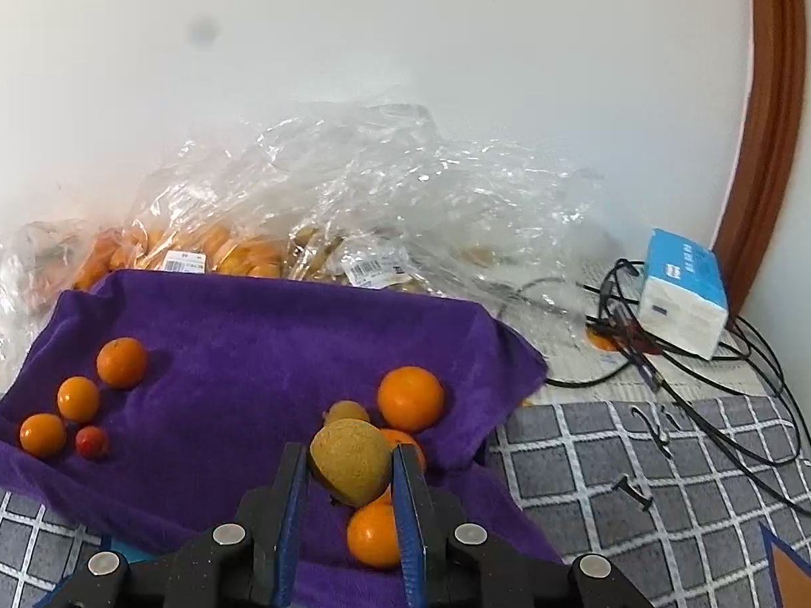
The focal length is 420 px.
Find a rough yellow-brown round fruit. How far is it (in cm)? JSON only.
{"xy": [350, 452], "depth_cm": 11.2}
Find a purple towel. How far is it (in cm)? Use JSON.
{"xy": [249, 358], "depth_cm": 29.9}
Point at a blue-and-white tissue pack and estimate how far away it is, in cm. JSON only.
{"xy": [683, 297], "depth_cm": 27.0}
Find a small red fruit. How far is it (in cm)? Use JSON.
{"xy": [93, 443], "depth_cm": 22.3}
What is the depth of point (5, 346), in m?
0.299
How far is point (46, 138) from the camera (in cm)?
37.3
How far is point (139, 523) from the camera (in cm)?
17.1
